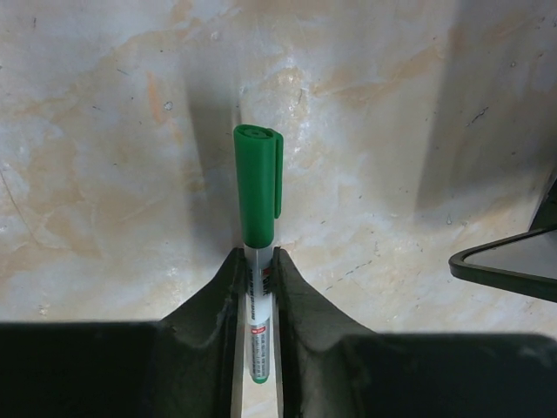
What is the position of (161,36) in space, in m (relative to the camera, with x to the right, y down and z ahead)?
(-0.032, -0.048, 0.101)

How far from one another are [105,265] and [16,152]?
49 mm

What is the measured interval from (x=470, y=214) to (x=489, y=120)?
49 millimetres

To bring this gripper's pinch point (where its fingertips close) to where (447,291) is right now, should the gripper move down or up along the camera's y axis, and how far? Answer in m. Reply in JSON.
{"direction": "down", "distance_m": 0.028}

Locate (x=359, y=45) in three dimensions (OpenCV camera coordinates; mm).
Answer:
(26, -53, 122)

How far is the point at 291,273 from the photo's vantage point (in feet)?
0.392

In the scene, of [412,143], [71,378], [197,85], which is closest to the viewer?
[71,378]

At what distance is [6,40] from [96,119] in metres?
0.028

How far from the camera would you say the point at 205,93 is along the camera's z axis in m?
0.114

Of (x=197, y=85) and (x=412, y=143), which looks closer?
(x=197, y=85)

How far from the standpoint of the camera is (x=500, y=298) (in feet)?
0.798

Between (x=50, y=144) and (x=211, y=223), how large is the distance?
0.059 metres

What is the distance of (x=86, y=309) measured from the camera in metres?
0.142

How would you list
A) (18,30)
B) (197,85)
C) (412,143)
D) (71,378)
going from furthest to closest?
1. (412,143)
2. (197,85)
3. (18,30)
4. (71,378)

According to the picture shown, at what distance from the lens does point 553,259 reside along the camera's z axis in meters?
0.134

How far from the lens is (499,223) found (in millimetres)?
199

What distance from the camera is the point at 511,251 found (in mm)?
154

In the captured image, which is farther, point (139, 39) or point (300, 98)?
point (300, 98)

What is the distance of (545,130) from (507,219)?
0.049m

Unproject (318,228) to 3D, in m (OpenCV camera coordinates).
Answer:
(0.016, 0.008, 0.159)

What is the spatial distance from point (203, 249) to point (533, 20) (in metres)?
0.148

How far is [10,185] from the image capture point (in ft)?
0.355

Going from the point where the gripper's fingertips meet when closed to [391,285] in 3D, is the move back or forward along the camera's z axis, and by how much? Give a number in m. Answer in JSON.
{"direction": "forward", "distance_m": 0.048}

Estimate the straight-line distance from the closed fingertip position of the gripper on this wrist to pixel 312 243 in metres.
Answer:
0.026

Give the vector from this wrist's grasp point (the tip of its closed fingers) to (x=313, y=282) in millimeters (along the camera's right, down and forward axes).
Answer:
(24, 15, 28)

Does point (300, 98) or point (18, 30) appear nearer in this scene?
point (18, 30)

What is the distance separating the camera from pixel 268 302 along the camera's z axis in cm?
14.4
